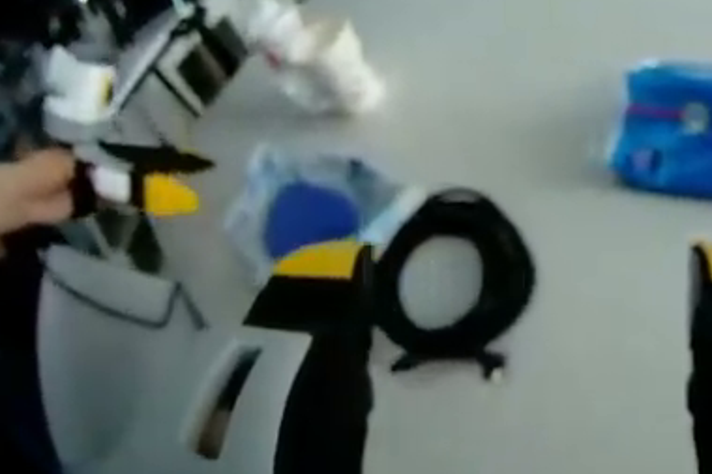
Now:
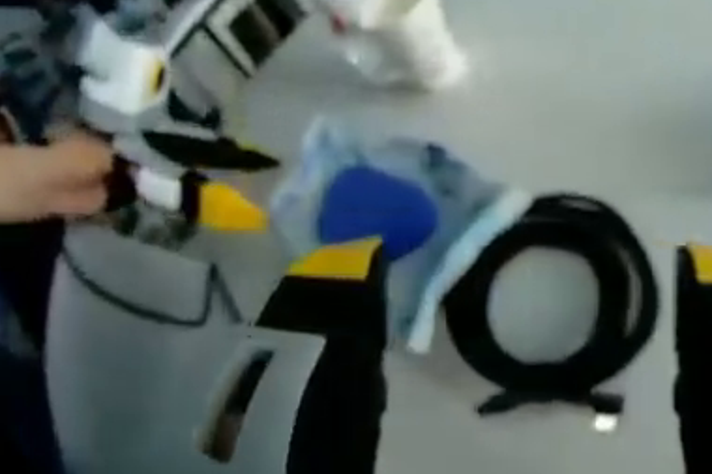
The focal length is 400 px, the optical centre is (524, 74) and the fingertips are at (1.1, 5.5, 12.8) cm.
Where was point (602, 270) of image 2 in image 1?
[485, 250]
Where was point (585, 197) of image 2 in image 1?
[469, 191]
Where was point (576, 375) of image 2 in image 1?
[465, 336]
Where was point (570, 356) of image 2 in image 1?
[459, 322]
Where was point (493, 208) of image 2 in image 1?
[395, 204]
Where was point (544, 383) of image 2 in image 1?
[441, 343]
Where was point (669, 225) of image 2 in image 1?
[542, 212]
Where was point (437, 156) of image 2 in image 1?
[357, 168]
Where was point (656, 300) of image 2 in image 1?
[533, 274]
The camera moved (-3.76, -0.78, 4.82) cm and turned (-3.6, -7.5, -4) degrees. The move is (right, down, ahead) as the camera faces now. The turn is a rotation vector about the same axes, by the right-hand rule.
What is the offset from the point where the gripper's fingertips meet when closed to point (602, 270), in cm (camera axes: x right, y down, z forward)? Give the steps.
Same point in image 1: (485, 250)
Lens distortion: too large to triangulate
Estimated depth ≈ 17.3 cm
Right of the camera ≈ 3.8 cm
Down from the camera ≈ 9.4 cm
Offset = (right, down, depth) - fingertips = (3.8, 9.4, 17.3) - (1.1, 5.5, 12.8) = (2.7, 3.9, 4.5) cm
If I closed now, would that point be between the fingertips? no
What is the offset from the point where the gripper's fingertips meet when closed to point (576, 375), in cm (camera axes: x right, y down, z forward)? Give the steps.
Same point in image 1: (465, 336)
Lens distortion: too large to triangulate
Estimated depth ≈ 13.7 cm
Right of the camera ≈ 2.3 cm
Down from the camera ≈ 13.2 cm
Offset = (right, down, depth) - fingertips = (2.3, 13.2, 13.7) - (1.1, 5.5, 12.8) = (1.2, 7.7, 0.9) cm
If I closed now, would that point be between the fingertips? no
